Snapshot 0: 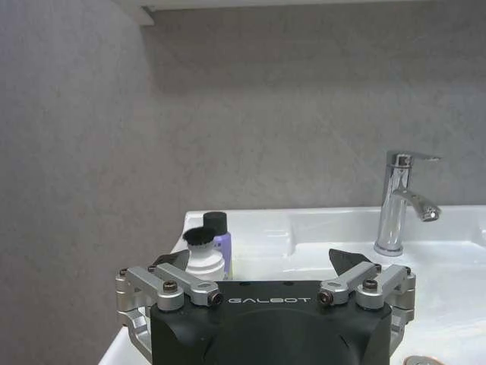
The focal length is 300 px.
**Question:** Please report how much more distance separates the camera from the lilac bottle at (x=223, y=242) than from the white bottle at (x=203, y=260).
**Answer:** 136 mm.

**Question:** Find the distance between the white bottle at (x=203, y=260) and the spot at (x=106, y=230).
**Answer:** 456 mm.

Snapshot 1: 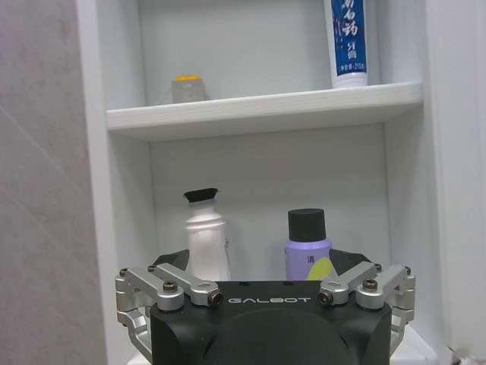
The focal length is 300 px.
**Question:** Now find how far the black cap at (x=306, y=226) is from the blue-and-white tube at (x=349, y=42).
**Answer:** 174 mm.

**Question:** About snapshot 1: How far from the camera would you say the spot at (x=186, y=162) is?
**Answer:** 345 mm.

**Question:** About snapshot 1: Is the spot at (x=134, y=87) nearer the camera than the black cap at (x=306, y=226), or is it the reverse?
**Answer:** The black cap at (x=306, y=226).

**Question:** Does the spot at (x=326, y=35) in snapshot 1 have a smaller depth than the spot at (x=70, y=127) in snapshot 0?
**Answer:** Yes.

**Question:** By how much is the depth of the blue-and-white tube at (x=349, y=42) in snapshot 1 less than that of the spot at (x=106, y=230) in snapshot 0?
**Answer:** 369 mm.

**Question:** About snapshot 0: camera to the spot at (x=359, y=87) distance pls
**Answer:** 566 mm.

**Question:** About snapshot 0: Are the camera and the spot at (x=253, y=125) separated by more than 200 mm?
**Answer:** Yes.

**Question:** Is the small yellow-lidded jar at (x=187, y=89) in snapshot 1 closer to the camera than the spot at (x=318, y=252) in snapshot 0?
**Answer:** Yes.

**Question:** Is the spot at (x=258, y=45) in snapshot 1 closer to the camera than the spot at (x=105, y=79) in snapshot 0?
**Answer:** Yes.

